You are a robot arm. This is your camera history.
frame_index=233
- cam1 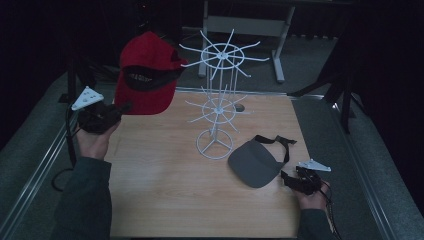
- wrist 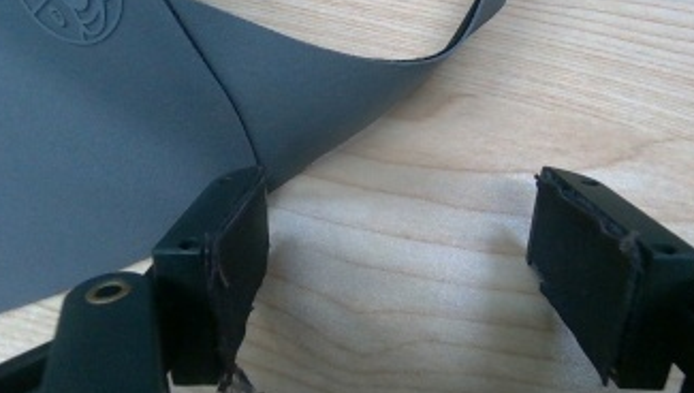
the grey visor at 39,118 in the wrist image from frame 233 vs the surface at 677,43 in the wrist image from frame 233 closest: The grey visor at 39,118 in the wrist image from frame 233.
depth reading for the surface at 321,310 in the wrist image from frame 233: 0.106 meters.
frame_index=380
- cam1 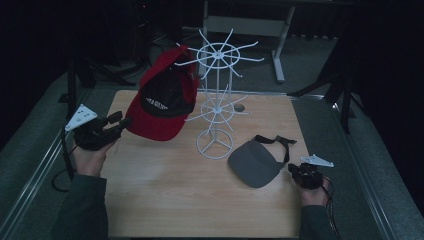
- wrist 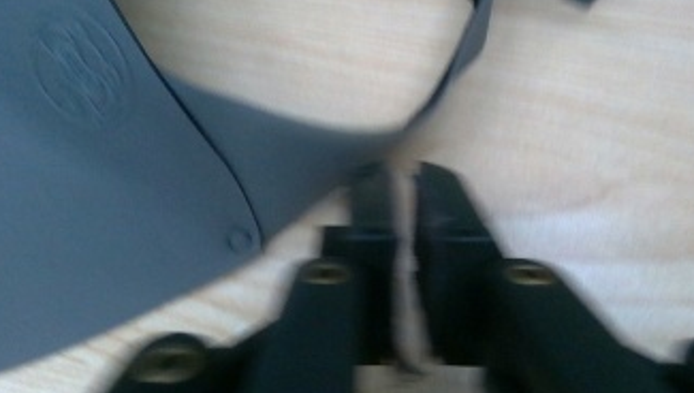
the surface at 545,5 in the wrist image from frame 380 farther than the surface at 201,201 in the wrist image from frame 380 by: 0.057 meters.
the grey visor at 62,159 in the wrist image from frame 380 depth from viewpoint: 0.109 meters.
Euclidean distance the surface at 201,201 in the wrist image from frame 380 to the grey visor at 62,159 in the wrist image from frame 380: 0.033 meters.
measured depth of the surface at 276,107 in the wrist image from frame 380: 0.153 meters.
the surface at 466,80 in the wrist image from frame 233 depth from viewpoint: 0.136 meters.
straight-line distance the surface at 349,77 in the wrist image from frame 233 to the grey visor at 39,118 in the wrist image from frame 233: 0.069 meters.
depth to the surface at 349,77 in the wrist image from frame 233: 0.101 meters.
